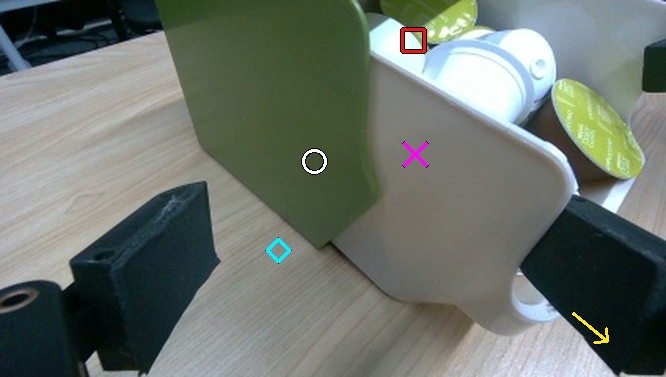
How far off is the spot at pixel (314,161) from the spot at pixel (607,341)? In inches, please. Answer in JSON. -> {"value_in": 4.1}
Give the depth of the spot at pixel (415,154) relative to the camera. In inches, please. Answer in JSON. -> {"value_in": 3.6}
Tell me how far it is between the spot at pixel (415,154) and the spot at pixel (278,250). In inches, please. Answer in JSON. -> {"value_in": 4.5}
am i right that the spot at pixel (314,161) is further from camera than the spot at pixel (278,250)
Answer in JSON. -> {"value": false}
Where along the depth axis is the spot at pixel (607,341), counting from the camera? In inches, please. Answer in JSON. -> {"value_in": 2.5}
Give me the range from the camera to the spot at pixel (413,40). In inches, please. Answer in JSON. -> {"value_in": 6.0}
